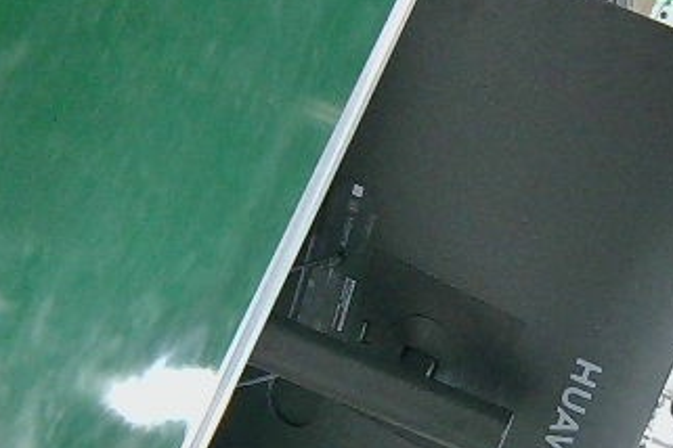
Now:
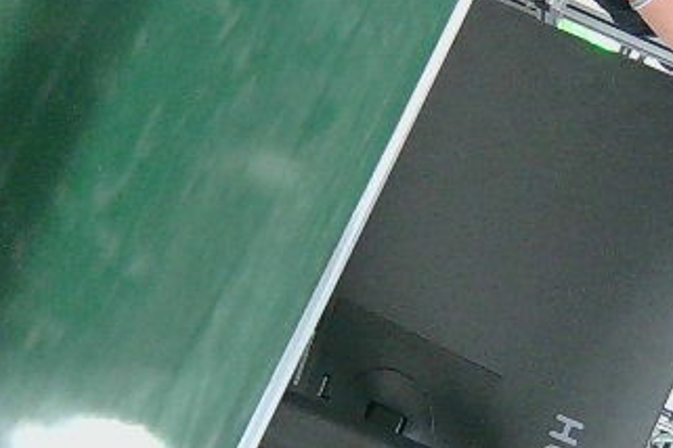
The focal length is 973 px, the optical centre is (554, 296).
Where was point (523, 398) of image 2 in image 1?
[546, 345]
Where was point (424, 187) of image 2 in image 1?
[453, 145]
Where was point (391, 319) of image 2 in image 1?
[424, 269]
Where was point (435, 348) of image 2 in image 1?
[464, 297]
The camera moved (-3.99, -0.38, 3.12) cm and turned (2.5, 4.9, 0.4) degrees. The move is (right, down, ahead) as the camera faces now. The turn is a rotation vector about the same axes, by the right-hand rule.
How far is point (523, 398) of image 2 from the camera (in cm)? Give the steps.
In image 1: (546, 345)
Lens distortion: small
Without the rotation = (546, 345) rotated by (-2.5, -4.9, -0.4) degrees = (463, 388)
Shift in x = 463 - 523 = -60 px
Pixels from centre = 463 - 554 = -91 px
Depth = (focal length * move right - pixels from centre * move ahead) / shift = (973 * (-3.99) - (-91) * 3.12) / (-60) = (-3882.27 - (-283.92)) / (-60) = -3598.35 / (-60) = 60.0 cm
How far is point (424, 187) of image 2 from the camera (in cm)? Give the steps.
In image 1: (453, 145)
Lens distortion: small
Without the rotation = (453, 145) rotated by (-2.5, -4.9, -0.4) degrees = (368, 188)
Shift in x = 368 - 424 = -56 px
Pixels from centre = 368 - 554 = -186 px
Depth = (focal length * move right - pixels from centre * move ahead) / shift = (973 * (-3.99) - (-186) * 3.12) / (-56) = (-3882.27 - (-580.32)) / (-56) = -3301.95 / (-56) = 59.0 cm
